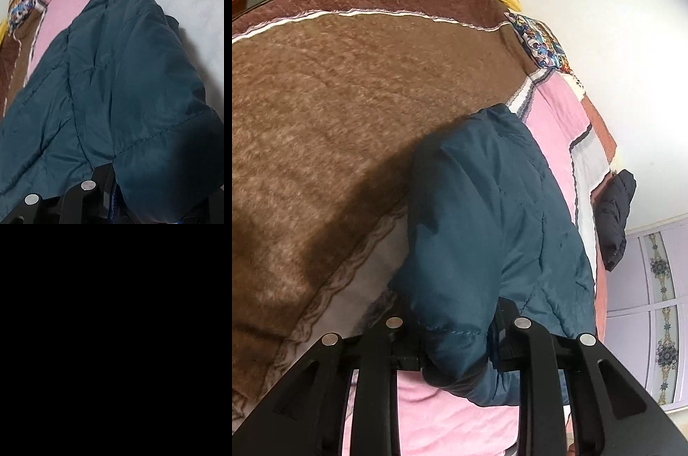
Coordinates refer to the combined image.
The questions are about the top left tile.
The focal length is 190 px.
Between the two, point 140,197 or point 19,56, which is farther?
point 19,56

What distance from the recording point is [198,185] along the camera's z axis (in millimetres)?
64

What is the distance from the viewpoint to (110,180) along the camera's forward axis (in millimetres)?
86

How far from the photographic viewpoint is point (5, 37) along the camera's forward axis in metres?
1.233

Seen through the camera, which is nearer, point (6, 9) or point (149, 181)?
point (149, 181)

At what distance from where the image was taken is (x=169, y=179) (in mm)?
65

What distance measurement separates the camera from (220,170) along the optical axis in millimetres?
64

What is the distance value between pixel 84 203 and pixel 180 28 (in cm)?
19.4

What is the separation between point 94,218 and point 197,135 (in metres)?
0.053

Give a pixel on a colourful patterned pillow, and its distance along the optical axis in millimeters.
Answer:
(23, 0), 998 millimeters

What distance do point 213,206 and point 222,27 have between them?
6.36 inches

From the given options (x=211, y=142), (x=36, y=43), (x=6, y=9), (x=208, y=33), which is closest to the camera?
(x=211, y=142)

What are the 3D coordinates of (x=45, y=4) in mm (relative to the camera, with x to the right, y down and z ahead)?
(-435, -639, 976)

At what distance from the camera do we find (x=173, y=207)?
0.065 meters

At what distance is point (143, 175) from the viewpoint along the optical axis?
0.072 metres

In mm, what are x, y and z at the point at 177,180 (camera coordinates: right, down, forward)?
(23, 26, 64)

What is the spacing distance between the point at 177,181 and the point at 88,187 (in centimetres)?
3.8

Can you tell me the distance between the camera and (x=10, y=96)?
0.785 metres
